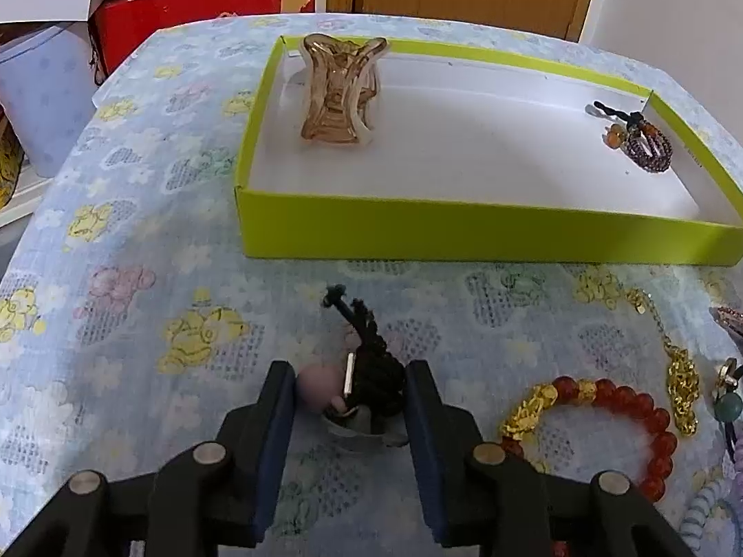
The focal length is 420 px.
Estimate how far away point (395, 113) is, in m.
0.232
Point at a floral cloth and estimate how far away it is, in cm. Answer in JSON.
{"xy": [133, 323], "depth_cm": 13.8}
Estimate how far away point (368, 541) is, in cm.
9.8
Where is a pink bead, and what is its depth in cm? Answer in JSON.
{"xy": [320, 381], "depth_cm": 11.6}
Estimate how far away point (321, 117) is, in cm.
17.6
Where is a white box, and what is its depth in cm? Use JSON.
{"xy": [52, 0], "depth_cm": 39.6}
